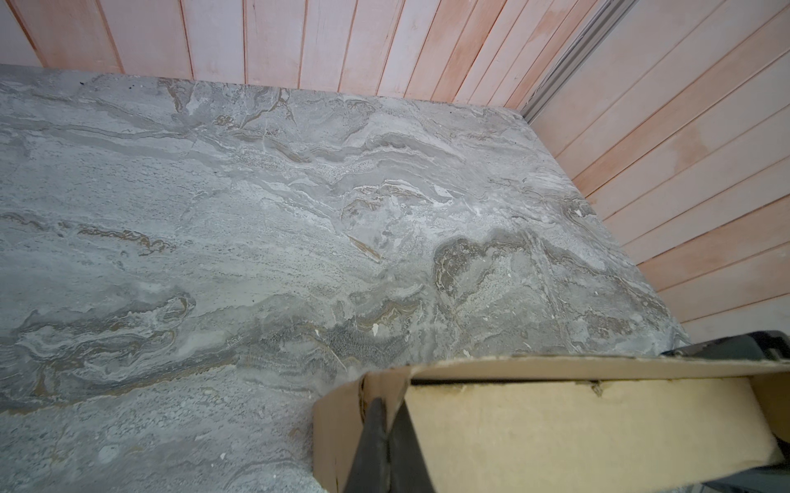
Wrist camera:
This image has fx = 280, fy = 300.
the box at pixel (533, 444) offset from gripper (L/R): Right: 6 cm.
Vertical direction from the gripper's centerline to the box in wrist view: Down.
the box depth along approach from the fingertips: 1 cm.
